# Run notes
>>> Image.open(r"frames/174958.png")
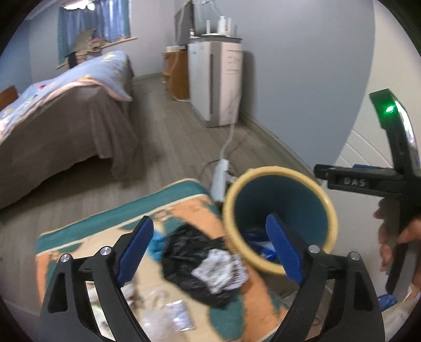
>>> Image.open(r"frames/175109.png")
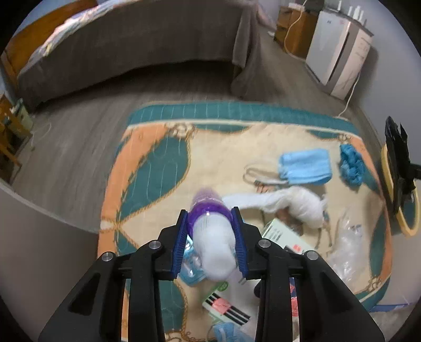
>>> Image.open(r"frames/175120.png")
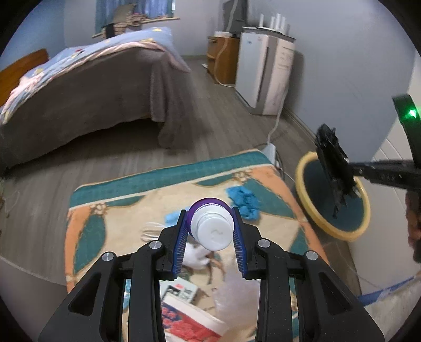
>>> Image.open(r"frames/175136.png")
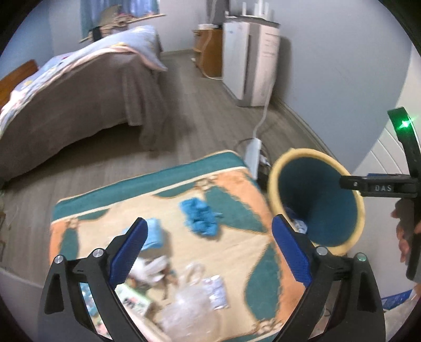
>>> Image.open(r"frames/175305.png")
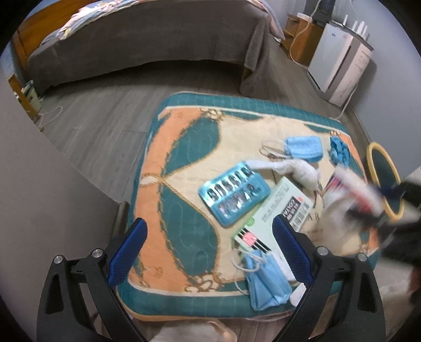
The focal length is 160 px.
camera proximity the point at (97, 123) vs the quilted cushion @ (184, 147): the quilted cushion @ (184, 147)
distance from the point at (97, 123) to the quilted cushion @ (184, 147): 0.60 metres
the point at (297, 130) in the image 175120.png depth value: 0.95 metres
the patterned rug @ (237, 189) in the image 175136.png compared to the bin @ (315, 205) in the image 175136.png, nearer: the patterned rug
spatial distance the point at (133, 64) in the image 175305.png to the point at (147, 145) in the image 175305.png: 0.73 metres
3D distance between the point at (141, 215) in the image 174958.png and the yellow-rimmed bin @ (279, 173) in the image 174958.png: 0.33 metres
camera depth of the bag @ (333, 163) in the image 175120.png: 0.19 metres
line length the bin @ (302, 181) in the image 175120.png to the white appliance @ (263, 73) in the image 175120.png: 0.81 metres
